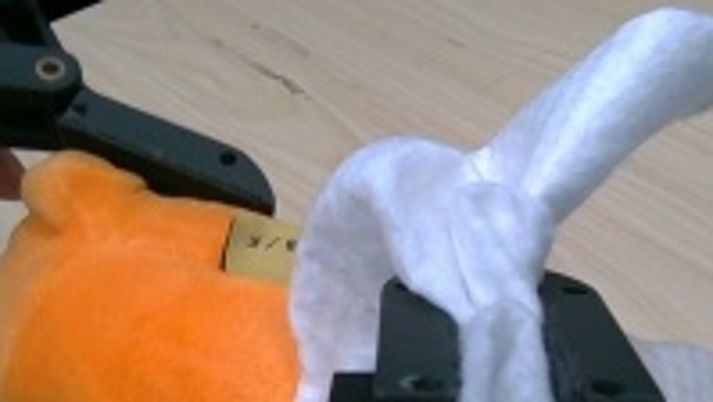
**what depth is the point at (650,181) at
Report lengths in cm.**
Roughly 29.6 centimeters.

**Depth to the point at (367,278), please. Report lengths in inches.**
Roughly 4.1 inches.

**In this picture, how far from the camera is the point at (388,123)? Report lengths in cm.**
Roughly 35.8 centimeters.

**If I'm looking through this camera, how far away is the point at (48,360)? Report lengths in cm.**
Roughly 11.6 centimeters.

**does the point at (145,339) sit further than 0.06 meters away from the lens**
Yes.

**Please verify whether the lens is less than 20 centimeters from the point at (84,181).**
Yes.

